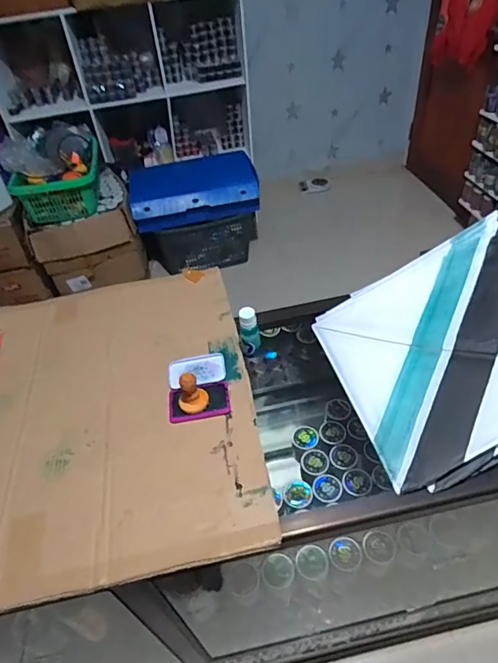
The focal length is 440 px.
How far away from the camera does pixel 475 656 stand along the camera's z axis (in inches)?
79.42

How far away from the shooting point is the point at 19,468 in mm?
704

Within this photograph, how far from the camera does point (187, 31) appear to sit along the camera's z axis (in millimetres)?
2412

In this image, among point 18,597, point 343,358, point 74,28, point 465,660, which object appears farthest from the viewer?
point 74,28

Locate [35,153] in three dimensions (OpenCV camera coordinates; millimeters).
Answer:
(-1114, -928, 2321)

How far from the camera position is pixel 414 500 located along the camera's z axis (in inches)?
24.13

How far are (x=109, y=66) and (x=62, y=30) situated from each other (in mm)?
265

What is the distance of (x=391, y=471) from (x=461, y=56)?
2535 millimetres

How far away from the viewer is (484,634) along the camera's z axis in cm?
203.9

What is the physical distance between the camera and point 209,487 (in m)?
0.634

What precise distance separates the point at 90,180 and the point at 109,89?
76.1 cm

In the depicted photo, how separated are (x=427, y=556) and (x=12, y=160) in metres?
2.450

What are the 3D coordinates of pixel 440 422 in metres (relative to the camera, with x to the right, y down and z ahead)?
(0.276, 0.132, 0.640)

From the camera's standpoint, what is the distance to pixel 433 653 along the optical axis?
2195mm

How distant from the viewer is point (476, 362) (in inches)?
26.14

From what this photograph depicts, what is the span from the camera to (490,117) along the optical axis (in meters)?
2.101

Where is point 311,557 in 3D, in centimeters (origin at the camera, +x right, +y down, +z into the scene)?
(10.8, 39.0, 76.6)

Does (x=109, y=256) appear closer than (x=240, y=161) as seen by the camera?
Yes

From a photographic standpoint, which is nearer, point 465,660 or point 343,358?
point 343,358

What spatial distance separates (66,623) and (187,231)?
1950mm

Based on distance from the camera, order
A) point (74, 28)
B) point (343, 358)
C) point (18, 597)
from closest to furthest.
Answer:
point (18, 597) → point (343, 358) → point (74, 28)

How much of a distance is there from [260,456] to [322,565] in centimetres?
25.2

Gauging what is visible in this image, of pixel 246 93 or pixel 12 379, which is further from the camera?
pixel 246 93
